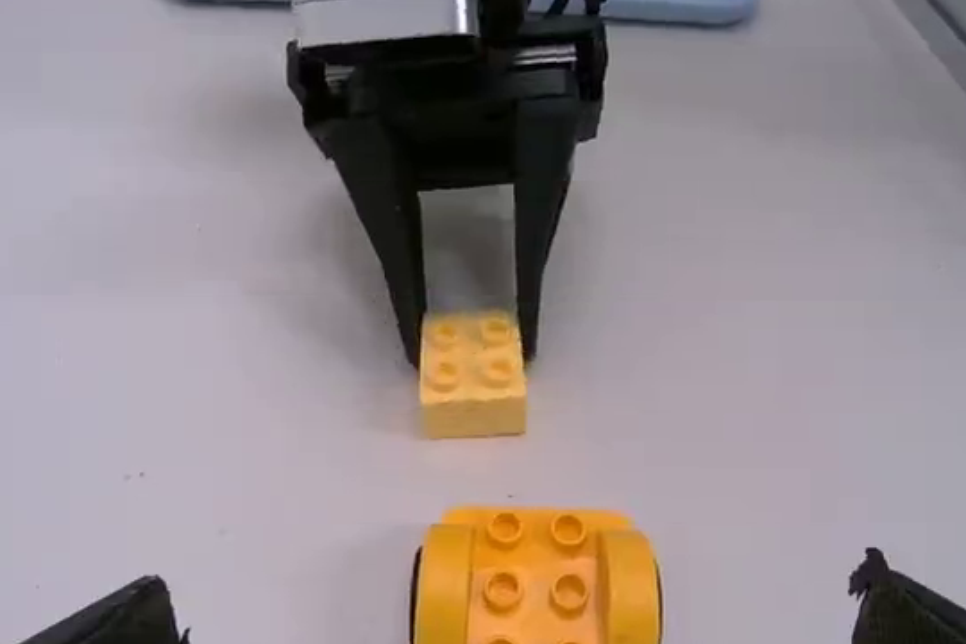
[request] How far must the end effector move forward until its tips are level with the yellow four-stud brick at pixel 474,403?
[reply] Roughly 11.5 cm ahead of the tips.
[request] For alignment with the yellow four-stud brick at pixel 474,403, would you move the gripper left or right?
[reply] The yellow four-stud brick at pixel 474,403? left.
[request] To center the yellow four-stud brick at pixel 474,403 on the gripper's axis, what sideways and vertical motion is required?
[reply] Go 1.2 cm to the left and 3.3 cm down.
